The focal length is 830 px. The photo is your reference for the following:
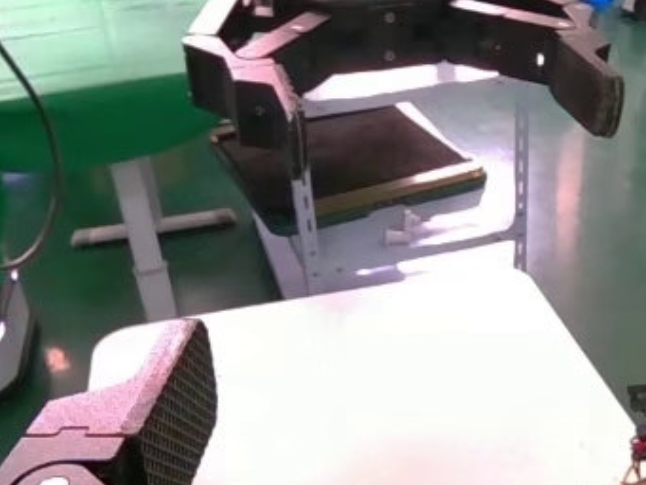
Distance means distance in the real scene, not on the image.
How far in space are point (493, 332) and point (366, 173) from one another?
975mm

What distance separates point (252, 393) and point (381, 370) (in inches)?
5.98

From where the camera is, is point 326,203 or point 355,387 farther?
point 326,203

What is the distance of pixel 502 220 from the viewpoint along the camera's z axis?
1.846 metres

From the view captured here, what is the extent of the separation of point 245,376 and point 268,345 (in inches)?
2.53

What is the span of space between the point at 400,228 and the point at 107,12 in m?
0.726

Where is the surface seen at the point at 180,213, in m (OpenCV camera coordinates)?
(-0.450, -0.091, 2.777)

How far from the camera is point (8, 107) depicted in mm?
1440

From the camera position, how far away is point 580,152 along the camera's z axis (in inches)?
120.50

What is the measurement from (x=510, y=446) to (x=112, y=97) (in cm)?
82.5

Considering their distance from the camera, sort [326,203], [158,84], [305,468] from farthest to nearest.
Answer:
[326,203], [158,84], [305,468]

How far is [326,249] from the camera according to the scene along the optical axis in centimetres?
177.7

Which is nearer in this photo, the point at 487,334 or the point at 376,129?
the point at 487,334

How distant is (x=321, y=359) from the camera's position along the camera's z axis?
3.307ft

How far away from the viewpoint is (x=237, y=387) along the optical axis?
0.976 m

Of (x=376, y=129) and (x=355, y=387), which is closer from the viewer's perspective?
(x=355, y=387)

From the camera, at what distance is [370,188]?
1.882 metres

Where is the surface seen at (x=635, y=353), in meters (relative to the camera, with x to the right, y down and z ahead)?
(0.790, 0.279, 1.996)

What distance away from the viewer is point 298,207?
1.625 meters

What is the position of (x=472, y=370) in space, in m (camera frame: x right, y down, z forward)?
(0.178, 0.152, 0.958)

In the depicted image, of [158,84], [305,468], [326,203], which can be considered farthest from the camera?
[326,203]

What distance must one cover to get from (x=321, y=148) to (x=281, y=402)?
1.213 metres

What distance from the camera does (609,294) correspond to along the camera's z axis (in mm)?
2233
